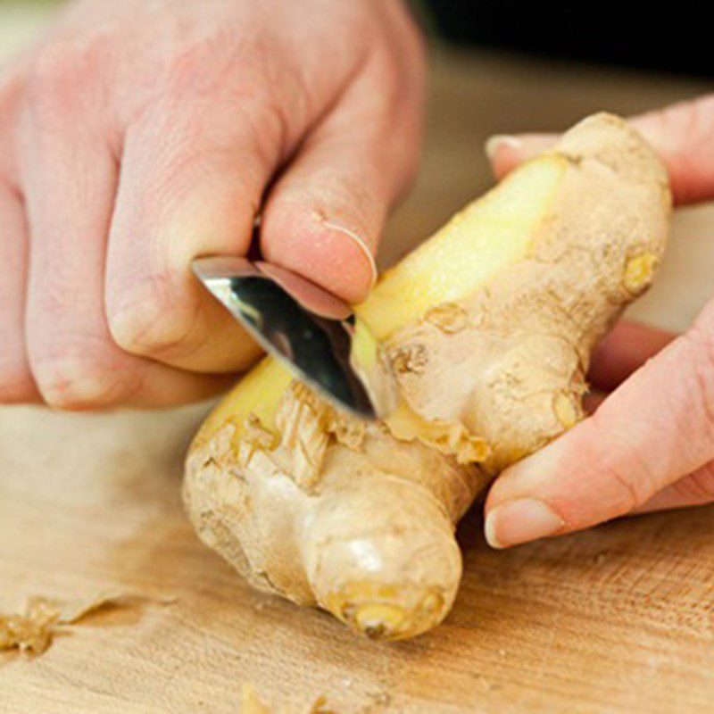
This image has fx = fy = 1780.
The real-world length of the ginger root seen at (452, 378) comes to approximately 11.5 cm.
